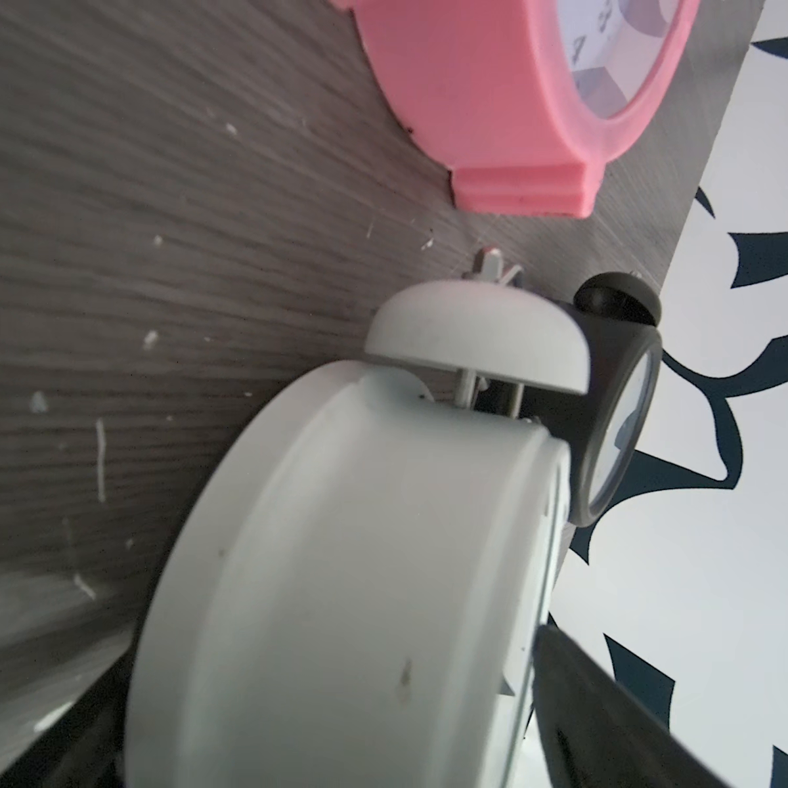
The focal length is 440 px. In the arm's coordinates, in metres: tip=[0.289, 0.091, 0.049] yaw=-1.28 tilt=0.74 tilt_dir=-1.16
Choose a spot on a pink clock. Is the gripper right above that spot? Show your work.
Pink clock: pixel (524, 88)
Spot straight below the gripper: (270, 548)
Error right in the image ≈ 0.041 m
Error up in the image ≈ 0.103 m
Image right, in the arm's axes = (cos(yaw), sin(yaw)) = (cos(-1.28), sin(-1.28)) = (0.287, -0.958)
Image up, in the arm's axes = (-sin(yaw), cos(yaw)) = (0.958, 0.287)
Move = error right × image right + error up × image up = 0.041 × (0.287, -0.958) + 0.103 × (0.958, 0.287) = (0.110, -0.010) m
New position = tip + move = (0.289, 0.091) + (0.110, -0.010) = (0.399, 0.081) m
Distance to move = √(0.110² + (-0.010)²) = 0.110 m
Lined up (within 0.02 m)? 0.110 ≥ 0.02, so no
